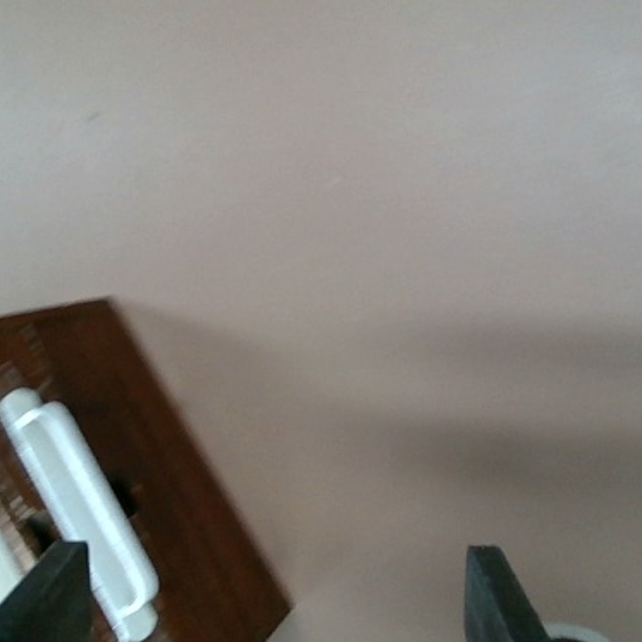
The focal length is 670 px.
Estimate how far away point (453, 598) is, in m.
0.565
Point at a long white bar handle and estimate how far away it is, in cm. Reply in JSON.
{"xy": [80, 512], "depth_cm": 48.2}
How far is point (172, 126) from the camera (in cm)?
59.1
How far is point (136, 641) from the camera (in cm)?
47.7
